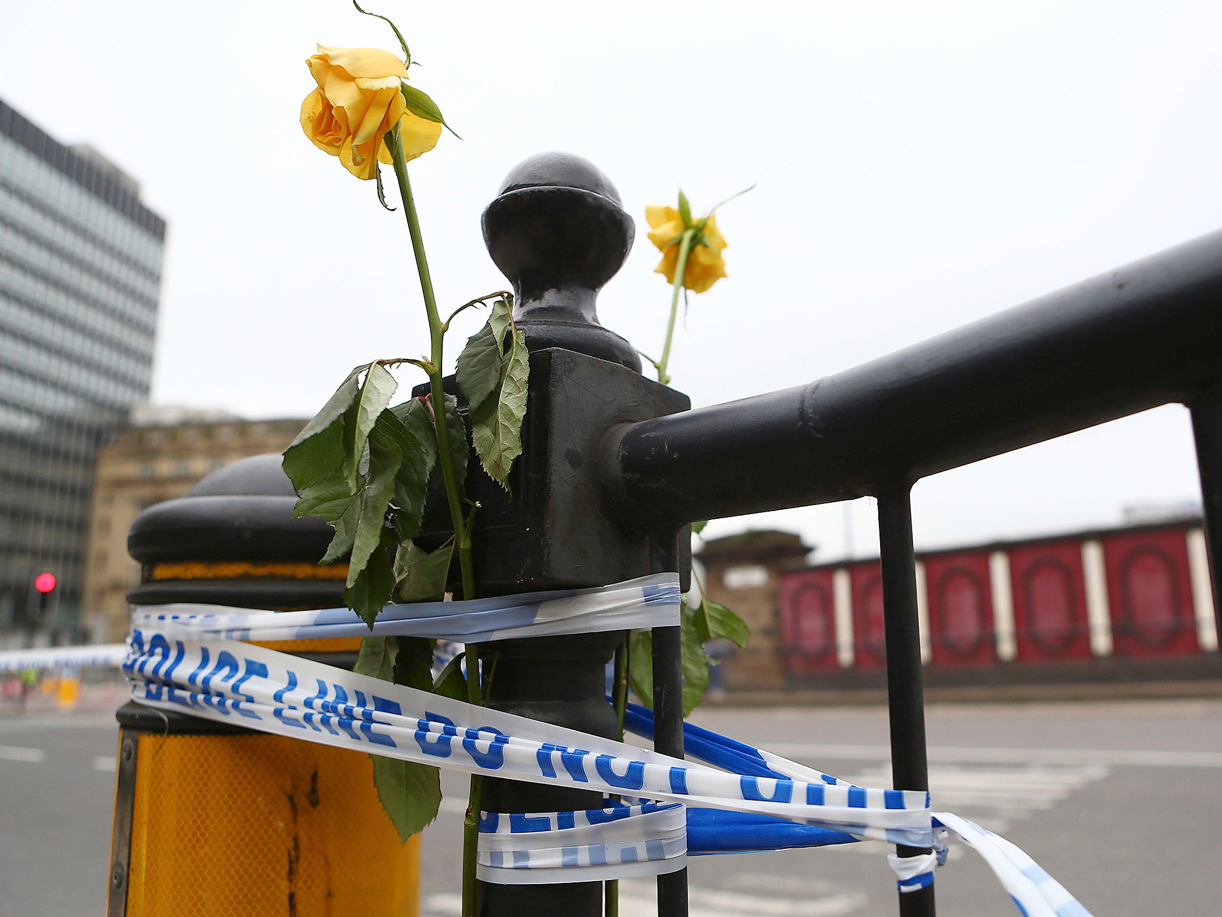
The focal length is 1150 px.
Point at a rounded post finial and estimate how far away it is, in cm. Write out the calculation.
Position in the image: (561, 251)
Endpoints: (542, 153), (580, 351)
Size in the image = √((580 − 542)² + (351 − 153)²) = 202 px
True size ≈ 15.1 cm
Distance from the camera = focal length × true size / size in the image = 1150 × 15.1 / 202 = 86.0 cm
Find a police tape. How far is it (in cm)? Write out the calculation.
Position in the image: (478, 739)
Endpoints: (123, 665), (930, 830)
Size in the image = √((930 − 123)² + (830 − 665)²) = 824 px
True size ≈ 58.9 cm
Distance from the camera = focal length × true size / size in the image = 1150 × 58.9 / 824 = 82.2 cm
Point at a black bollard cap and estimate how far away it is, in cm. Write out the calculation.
Position in the image: (235, 537)
Endpoints: (127, 539), (345, 566)
Size in the image = √((345 − 127)² + (566 − 539)²) = 220 px
True size ≈ 18.1 cm
Distance from the camera = focal length × true size / size in the image = 1150 × 18.1 / 220 = 94.6 cm
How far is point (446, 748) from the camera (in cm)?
81.6
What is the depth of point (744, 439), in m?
0.79
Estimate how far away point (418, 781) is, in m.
0.84
